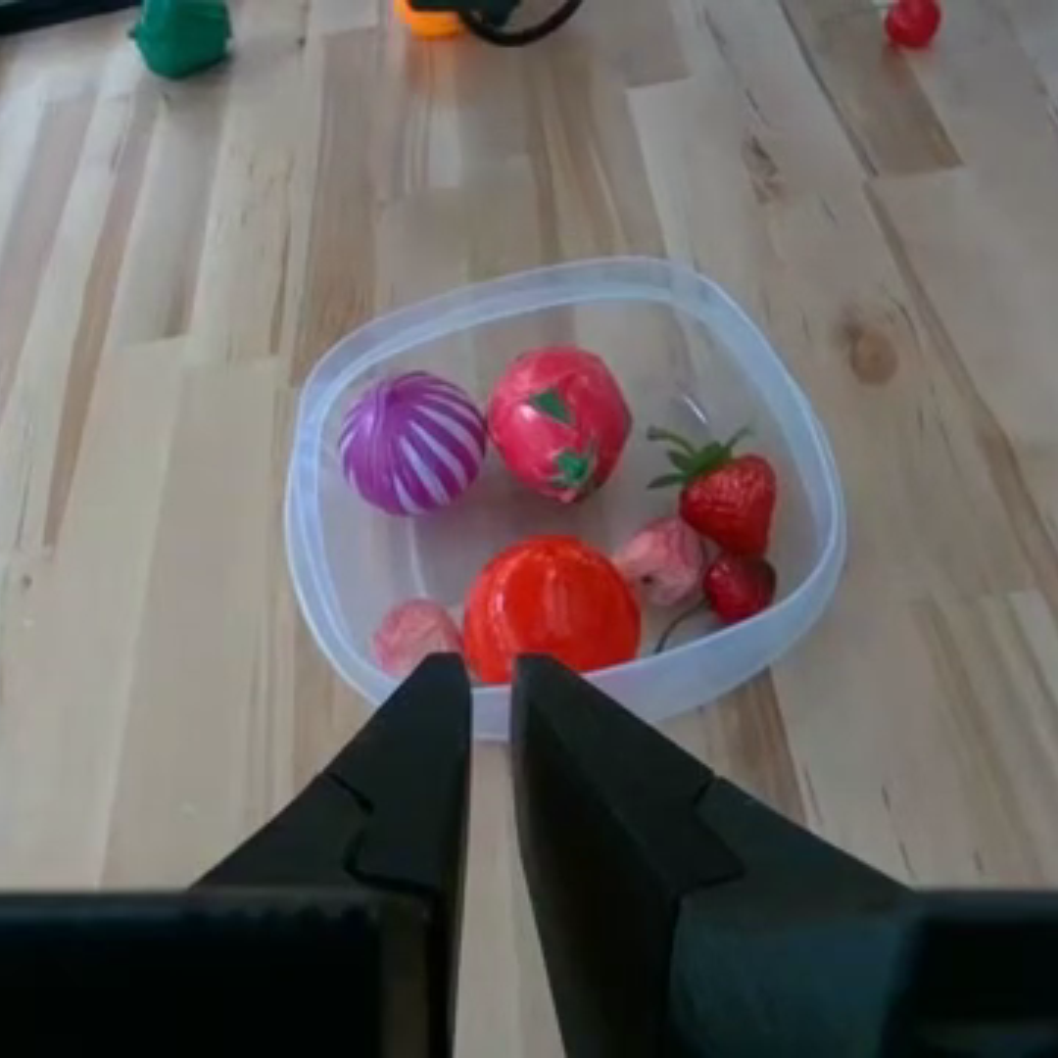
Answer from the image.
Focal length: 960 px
To wedge a folded napkin into the gap between the strawberry at [727, 483] and the produce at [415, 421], which side of the produce should it go against, from the camera's view: left or right?

right

If the image were rotated 180 degrees, which side would the strawberry at [727, 483] be on, right or left?

left

Which of the red tomato at [551, 603] or the produce leaves more empty space between itself and the top of the image?

the red tomato

